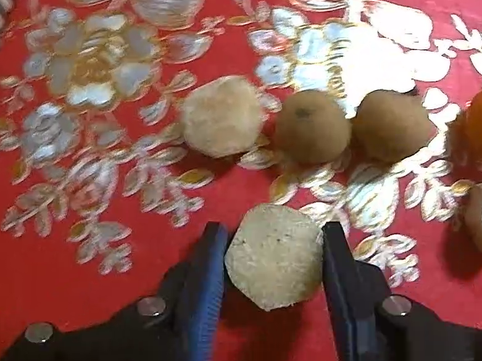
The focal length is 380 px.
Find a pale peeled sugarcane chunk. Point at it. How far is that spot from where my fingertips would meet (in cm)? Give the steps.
Where the fingertips would meet: at (273, 232), depth: about 13.1 cm
Pale peeled sugarcane chunk: at (275, 264), depth: about 11.1 cm
Ahead = object depth - fingertip depth = 11.1 - 13.1 = -2.0 cm
Right of the fingertips: about 0.1 cm
Down from the fingertips: about 0.5 cm
Straight-line distance = sqrt(ahead^2 + right^2 + down^2) = sqrt((-2.0)^2 + 0.1^2 + 0.5^2) = 2.1 cm
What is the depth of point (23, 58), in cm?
14.4
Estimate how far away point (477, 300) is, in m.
0.127
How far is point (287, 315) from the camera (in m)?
0.122
